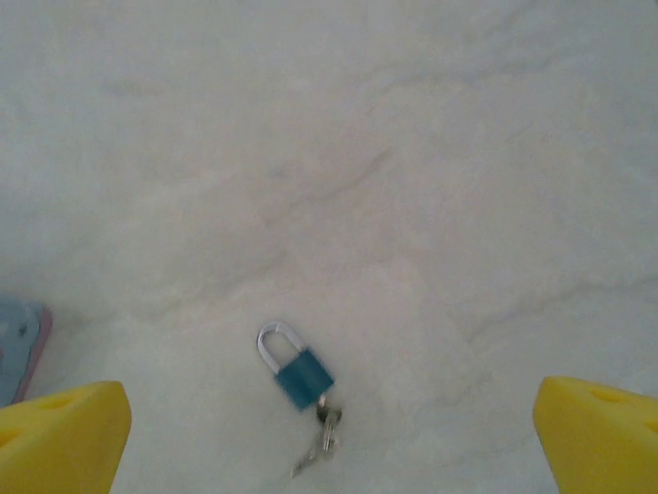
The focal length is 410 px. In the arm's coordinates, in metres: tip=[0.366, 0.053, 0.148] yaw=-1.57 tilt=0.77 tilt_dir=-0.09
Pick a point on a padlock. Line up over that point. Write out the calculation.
Padlock: pixel (304, 380)
Going straight down, the gripper lands at: (309, 388)
Error right in the image ≈ -0.002 m
Error up in the image ≈ 0.004 m
Image right, in the arm's axes = (cos(yaw), sin(yaw)) = (cos(-1.57), sin(-1.57)) = (0.001, -1.000)
Image up, in the arm's axes = (-sin(yaw), cos(yaw)) = (1.000, 0.001)
Move = error right · image right + error up · image up = -0.002 · (0.001, -1.000) + 0.004 · (1.000, 0.001) = (0.004, 0.002) m
Target = tip + move = (0.366, 0.053) + (0.004, 0.002) = (0.370, 0.055) m
Distance to move = √(0.004² + 0.002²) = 0.004 m
Lined up to begin with (within 0.02 m)? 0.004 < 0.02, so yes
